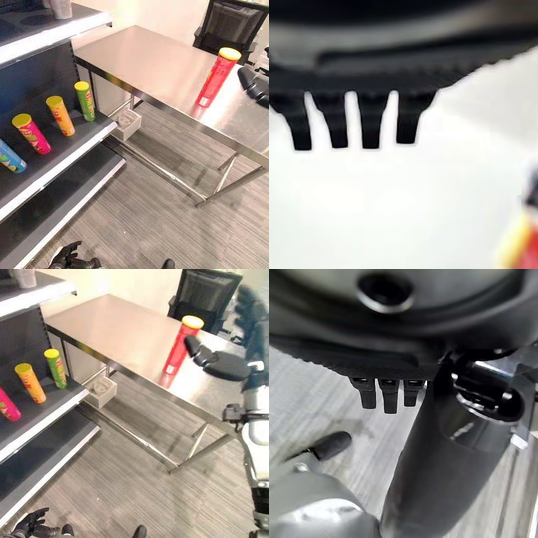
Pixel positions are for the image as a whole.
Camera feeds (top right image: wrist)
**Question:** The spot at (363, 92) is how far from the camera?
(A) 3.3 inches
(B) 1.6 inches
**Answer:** A

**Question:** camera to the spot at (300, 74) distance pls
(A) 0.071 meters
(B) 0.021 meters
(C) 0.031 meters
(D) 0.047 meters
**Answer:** A

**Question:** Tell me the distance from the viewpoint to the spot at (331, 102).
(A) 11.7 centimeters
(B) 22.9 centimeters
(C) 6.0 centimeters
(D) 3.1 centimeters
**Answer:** A

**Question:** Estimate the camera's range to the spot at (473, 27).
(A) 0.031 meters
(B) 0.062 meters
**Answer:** B

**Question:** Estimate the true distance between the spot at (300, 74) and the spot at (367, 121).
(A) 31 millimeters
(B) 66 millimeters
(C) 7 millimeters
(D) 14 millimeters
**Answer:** B

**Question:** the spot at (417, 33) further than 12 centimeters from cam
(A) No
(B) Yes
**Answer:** A

